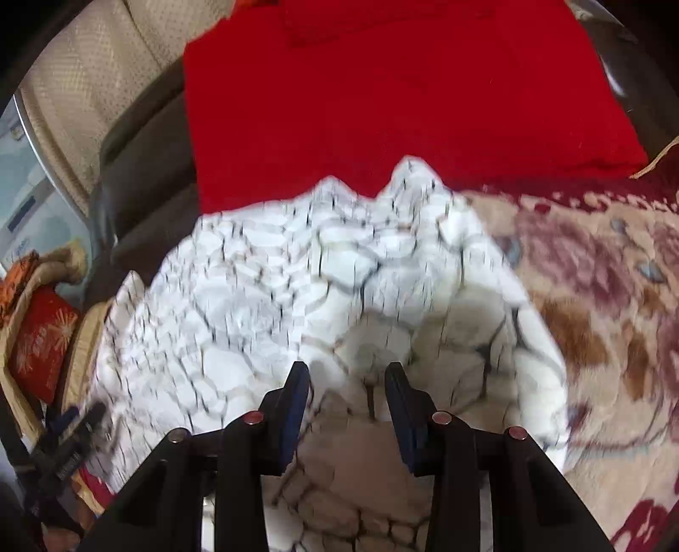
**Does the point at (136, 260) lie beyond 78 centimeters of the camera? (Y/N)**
N

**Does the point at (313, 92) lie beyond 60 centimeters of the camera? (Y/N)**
N

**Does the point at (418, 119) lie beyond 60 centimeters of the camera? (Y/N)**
N

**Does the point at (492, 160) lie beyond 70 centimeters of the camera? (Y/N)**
N

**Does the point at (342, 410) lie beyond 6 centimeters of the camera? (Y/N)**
Y

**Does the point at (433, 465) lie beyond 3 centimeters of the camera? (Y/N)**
Y

